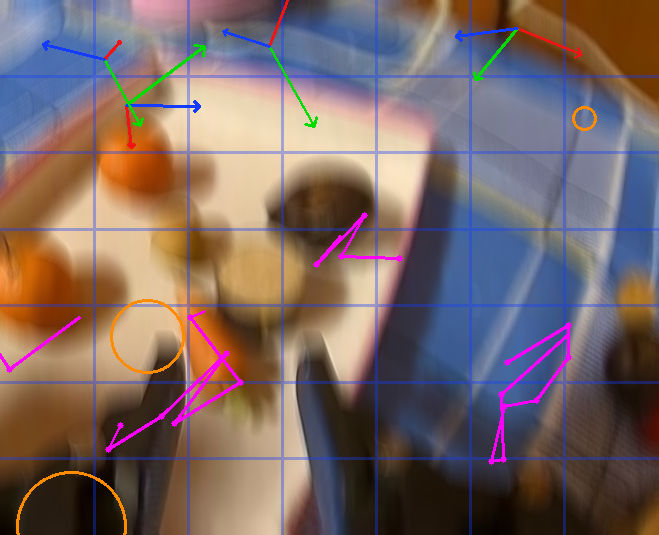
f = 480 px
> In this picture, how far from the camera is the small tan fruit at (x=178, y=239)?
19.8 cm.
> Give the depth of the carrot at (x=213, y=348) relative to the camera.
16.9 cm.
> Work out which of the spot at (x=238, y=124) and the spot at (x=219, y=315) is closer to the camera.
The spot at (x=219, y=315).
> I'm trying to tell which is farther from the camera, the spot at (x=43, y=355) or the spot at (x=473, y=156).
The spot at (x=473, y=156).
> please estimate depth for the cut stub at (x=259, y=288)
17.9 cm.
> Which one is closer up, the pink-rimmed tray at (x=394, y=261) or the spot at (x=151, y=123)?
The pink-rimmed tray at (x=394, y=261).
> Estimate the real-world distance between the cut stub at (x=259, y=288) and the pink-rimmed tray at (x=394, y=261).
5.9 cm.
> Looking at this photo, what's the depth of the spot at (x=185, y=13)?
33.6 cm.
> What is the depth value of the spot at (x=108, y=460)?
7.3 cm.
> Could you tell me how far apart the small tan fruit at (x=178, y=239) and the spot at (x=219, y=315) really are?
3.9 cm.
